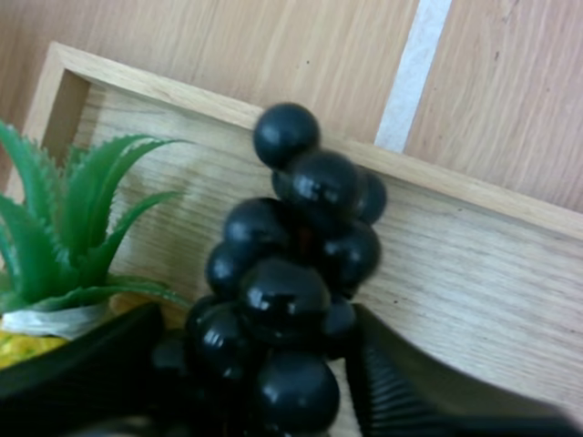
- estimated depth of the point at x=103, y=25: 5.9 in.
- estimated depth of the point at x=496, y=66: 5.3 in.
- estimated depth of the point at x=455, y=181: 4.6 in.
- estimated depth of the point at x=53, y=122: 5.1 in.
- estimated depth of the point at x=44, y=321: 3.9 in.
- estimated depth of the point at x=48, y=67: 5.0 in.
